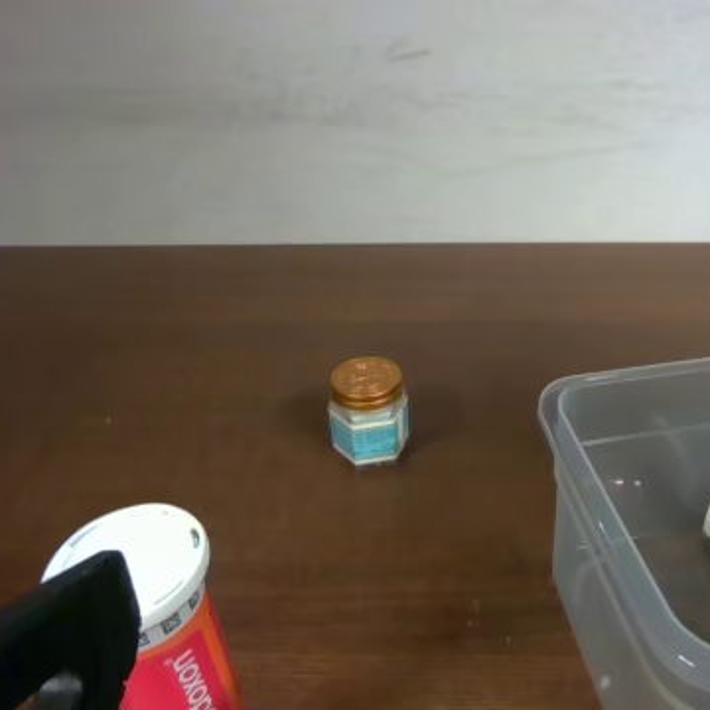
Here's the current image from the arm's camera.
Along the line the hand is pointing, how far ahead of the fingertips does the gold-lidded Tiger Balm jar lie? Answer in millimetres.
The gold-lidded Tiger Balm jar is 222 mm ahead.
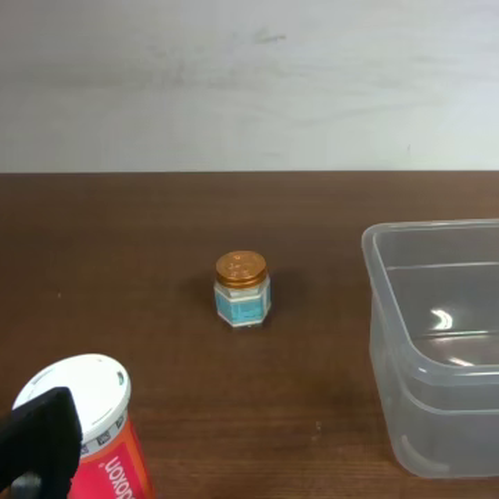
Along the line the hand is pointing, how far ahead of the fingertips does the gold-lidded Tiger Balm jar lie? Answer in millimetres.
The gold-lidded Tiger Balm jar is 221 mm ahead.
